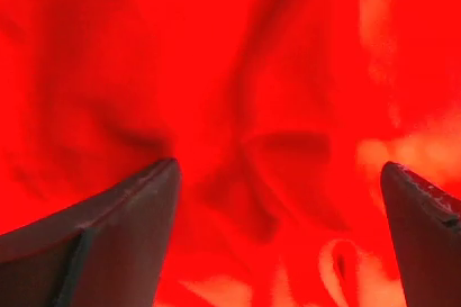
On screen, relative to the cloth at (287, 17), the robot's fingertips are lower.
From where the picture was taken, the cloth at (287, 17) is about 13.1 centimeters away.
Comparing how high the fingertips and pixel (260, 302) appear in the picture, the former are higher.
